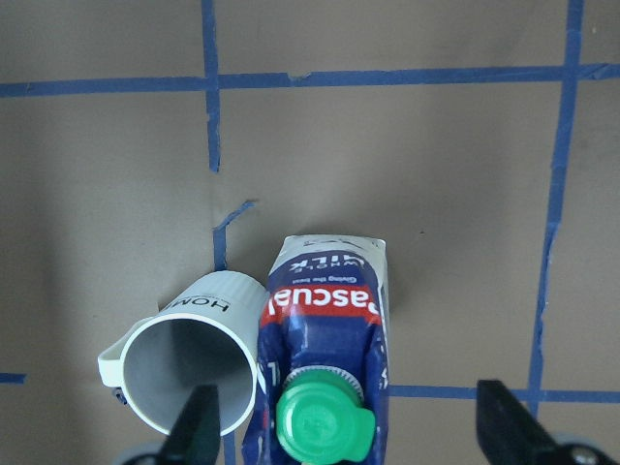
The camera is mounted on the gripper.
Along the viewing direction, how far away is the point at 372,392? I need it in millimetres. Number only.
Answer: 160
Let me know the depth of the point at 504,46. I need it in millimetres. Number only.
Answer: 299
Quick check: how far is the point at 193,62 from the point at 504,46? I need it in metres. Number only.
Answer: 0.212
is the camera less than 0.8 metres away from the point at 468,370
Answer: yep
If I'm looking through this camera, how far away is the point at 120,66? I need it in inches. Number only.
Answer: 12.7
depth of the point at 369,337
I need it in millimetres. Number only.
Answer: 166
